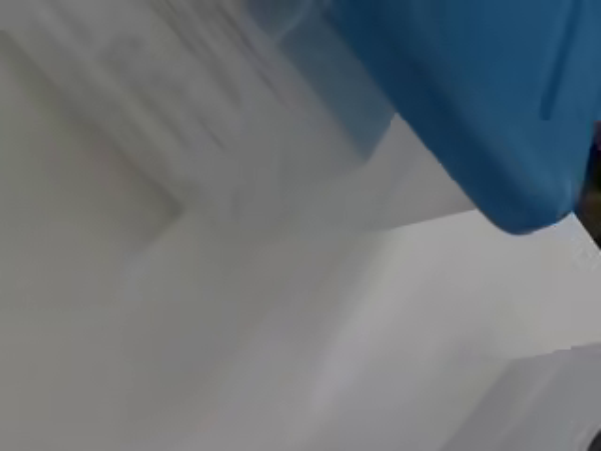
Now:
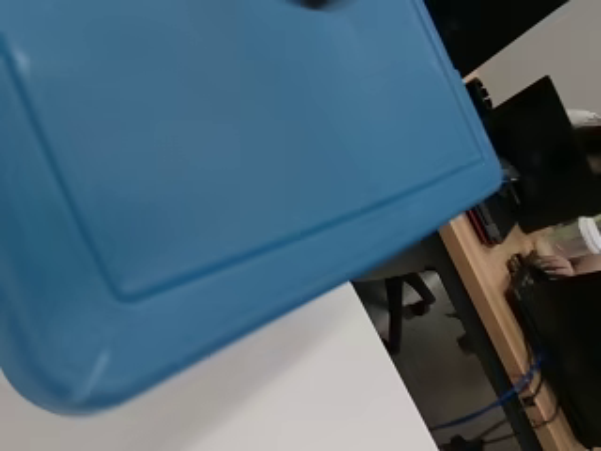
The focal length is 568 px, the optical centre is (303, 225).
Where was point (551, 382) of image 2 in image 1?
out of view
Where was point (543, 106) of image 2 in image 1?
out of view
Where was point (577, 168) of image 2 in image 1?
out of view
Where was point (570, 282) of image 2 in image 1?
out of view
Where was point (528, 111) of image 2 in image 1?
out of view
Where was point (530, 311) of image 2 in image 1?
out of view
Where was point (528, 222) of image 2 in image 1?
out of view
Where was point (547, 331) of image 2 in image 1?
out of view
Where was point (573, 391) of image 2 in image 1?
out of view
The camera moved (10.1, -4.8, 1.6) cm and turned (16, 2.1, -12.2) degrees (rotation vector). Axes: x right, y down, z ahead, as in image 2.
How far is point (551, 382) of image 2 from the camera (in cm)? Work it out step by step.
In image 1: out of view, so can't triangulate
Depth by eye ~ 106.0 cm
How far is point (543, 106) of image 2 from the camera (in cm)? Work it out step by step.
In image 1: out of view, so can't triangulate
Depth by eye ~ 110.5 cm
